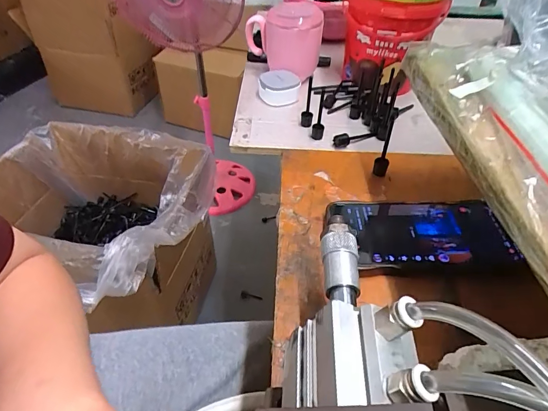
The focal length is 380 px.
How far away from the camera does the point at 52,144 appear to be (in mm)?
981

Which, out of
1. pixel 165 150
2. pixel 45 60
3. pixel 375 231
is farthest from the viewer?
pixel 45 60

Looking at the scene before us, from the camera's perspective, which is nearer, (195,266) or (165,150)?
(165,150)

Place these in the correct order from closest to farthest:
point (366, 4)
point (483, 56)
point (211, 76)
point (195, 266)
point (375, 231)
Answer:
point (483, 56)
point (375, 231)
point (366, 4)
point (195, 266)
point (211, 76)

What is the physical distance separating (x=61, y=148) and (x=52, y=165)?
5.9 centimetres

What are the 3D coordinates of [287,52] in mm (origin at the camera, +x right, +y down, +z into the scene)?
(19, -213, 525)

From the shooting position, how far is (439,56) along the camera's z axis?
1.013ft

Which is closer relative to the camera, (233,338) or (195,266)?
(233,338)

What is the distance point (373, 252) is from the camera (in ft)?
1.046

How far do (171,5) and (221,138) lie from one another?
780 mm

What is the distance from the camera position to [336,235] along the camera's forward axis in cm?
25.0

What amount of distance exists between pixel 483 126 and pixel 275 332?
7.76 inches

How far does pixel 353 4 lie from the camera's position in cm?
48.1

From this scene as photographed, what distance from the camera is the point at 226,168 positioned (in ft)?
4.879

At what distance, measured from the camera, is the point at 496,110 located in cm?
23.3

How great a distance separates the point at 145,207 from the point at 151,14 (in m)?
0.507

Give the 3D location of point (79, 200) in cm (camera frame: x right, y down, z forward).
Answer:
(-55.3, -1.3, 107.3)

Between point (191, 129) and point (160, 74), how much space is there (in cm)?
27.2

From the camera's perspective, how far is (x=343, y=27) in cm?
61.4

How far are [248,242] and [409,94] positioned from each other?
833 millimetres

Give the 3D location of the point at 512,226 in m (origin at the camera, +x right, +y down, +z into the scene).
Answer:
(0.115, 0.010, 0.181)

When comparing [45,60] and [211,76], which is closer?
[211,76]

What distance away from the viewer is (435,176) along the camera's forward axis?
0.405 m
